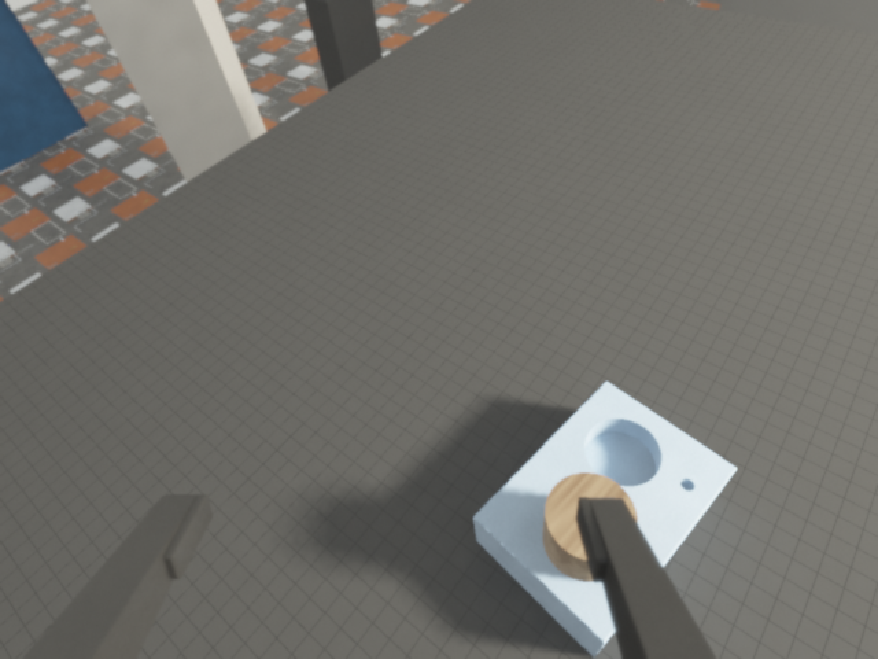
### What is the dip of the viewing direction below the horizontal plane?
50 degrees

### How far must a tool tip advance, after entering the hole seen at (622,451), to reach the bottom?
1.1 cm

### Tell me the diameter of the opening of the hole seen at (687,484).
0.5 cm

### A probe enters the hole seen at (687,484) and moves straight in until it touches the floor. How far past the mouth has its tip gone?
0.4 cm

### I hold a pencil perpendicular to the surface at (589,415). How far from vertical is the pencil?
0 degrees

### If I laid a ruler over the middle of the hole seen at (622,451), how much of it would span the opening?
2.9 cm

